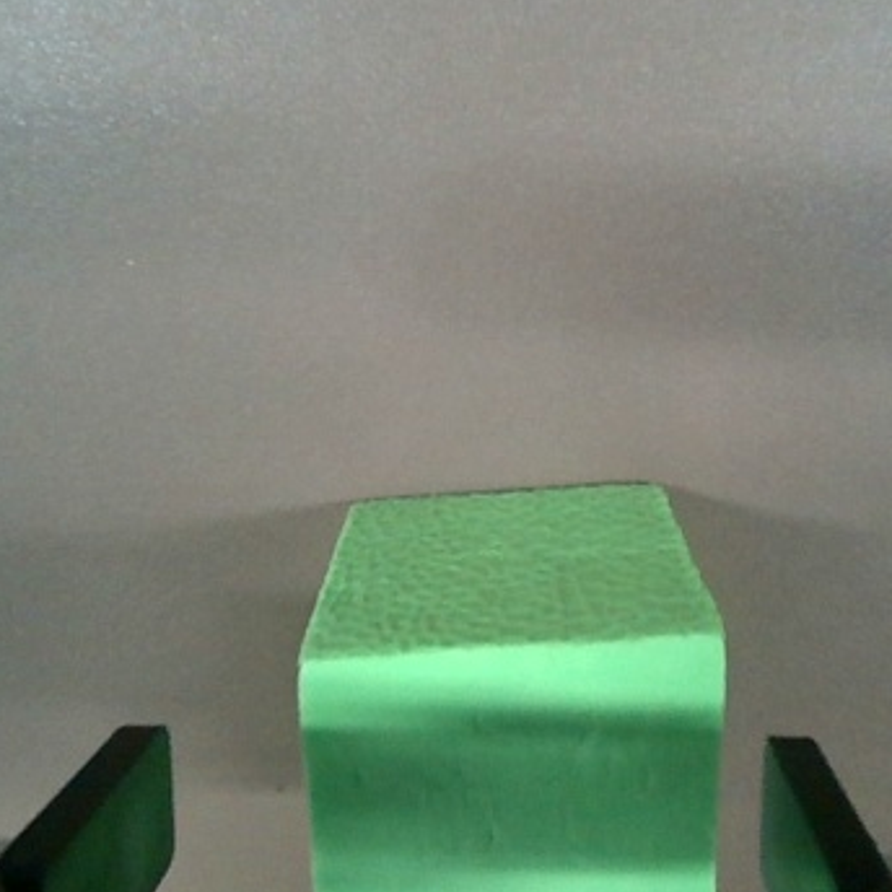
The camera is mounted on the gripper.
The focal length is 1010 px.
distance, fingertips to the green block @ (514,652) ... 4 cm.
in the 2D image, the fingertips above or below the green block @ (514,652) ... Below.
